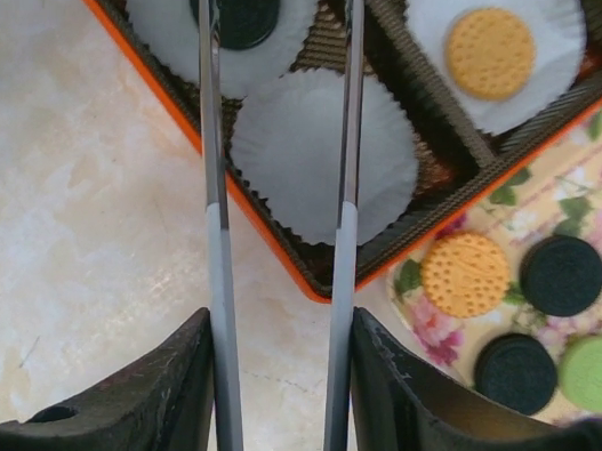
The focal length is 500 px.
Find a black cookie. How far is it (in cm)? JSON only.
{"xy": [562, 267], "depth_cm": 27.1}
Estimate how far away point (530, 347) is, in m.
0.273
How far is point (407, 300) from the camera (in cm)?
27.8
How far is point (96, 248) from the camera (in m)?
0.267
